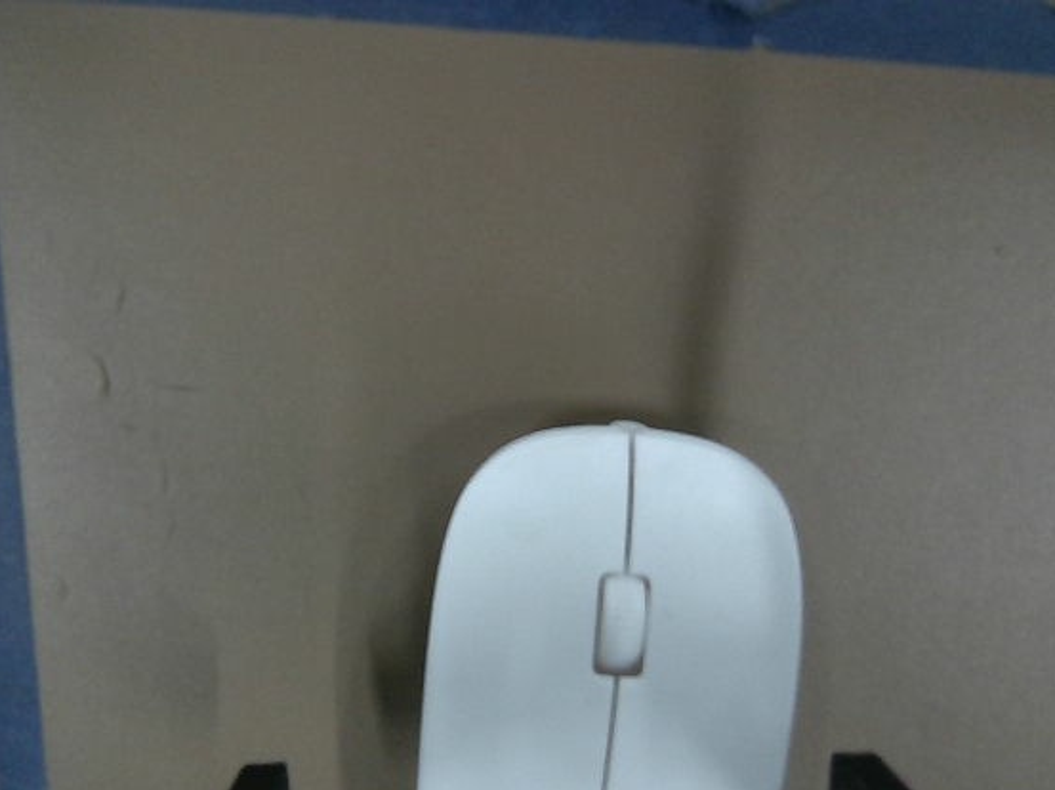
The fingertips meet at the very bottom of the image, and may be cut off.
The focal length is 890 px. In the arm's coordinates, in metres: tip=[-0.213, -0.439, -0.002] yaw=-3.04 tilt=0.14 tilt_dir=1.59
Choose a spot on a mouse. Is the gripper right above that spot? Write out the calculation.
Mouse: pixel (613, 649)
Going straight down, the gripper lands at: (553, 777)
Gap right in the picture ≈ 0.010 m
Gap up in the picture ≈ 0.027 m
Picture right, in the arm's axes = (cos(yaw), sin(yaw)) = (cos(-3.04), sin(-3.04)) = (-0.995, -0.101)
Picture up, in the arm's axes = (-sin(yaw), cos(yaw)) = (0.101, -0.995)
Move = gap right × picture right + gap up × picture up = 0.010 × (-0.995, -0.101) + 0.027 × (0.101, -0.995) = (-0.007, -0.028) m
Target = tip + move = (-0.213, -0.439) + (-0.007, -0.028) = (-0.220, -0.467) m
Distance to move = √((-0.007)² + (-0.028)²) = 0.029 m
Lined up (within 0.02 m)? 0.029 ≥ 0.02, so no
